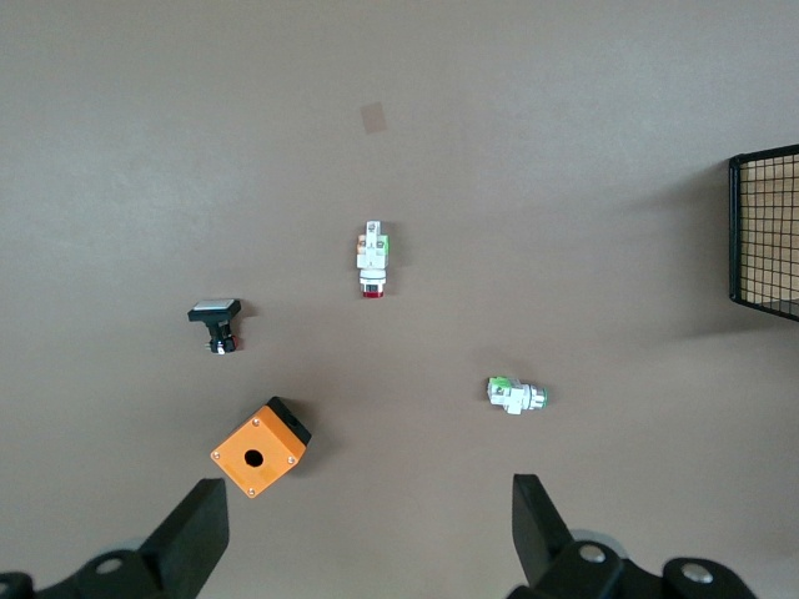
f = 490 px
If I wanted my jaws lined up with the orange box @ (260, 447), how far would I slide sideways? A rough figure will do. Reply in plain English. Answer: The left/right gap between the gripper fingers and the orange box @ (260, 447) measures 6 inches to the left.
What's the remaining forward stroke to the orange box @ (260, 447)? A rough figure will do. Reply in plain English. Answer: The orange box @ (260, 447) lies ahead of the gripper tips, along the gripper axis, by 14 inches.
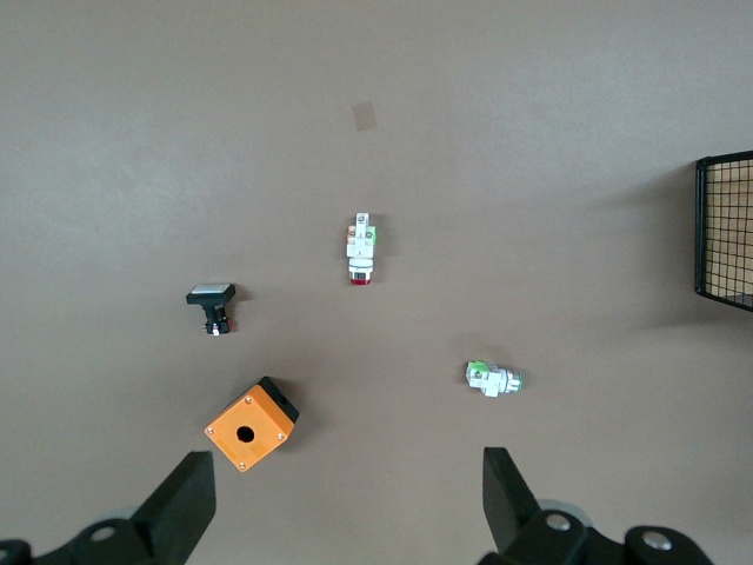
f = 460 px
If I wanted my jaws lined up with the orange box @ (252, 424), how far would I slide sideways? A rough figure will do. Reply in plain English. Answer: The left/right gap between the gripper fingers and the orange box @ (252, 424) measures 6 inches to the left.
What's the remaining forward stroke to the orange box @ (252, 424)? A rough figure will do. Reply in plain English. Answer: The orange box @ (252, 424) lies ahead of the gripper tips, along the gripper axis, by 14 inches.
